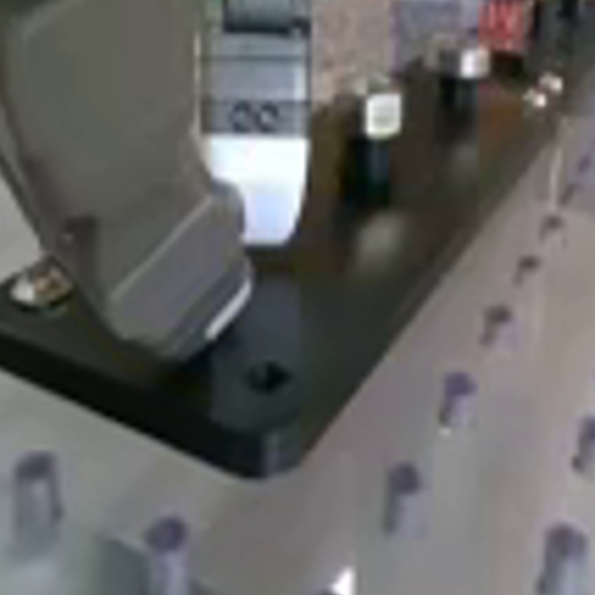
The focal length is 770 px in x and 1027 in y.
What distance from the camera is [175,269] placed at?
10.0cm

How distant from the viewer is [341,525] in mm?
111

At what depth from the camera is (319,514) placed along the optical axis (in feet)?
0.369

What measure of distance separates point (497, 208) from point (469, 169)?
0.011 m

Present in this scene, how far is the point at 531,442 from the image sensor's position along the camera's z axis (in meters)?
0.124

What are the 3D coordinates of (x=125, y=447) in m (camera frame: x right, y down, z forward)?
(-0.026, 0.017, 0.125)

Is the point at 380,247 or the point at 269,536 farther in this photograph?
the point at 380,247

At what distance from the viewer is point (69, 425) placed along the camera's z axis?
0.130 metres

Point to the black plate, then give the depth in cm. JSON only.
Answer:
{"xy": [269, 397], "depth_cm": 12.2}

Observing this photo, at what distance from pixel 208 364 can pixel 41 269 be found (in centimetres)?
4.4

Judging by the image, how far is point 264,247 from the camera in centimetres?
16.5

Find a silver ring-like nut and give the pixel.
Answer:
(41, 286)

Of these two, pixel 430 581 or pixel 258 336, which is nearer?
pixel 430 581

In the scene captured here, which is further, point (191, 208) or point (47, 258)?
point (47, 258)

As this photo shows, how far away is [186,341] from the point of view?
0.410 feet

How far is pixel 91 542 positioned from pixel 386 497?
1.61 inches

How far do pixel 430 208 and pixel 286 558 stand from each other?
9.2cm

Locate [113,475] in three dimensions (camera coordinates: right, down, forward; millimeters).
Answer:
(-27, 20, 120)

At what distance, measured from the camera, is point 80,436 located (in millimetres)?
128
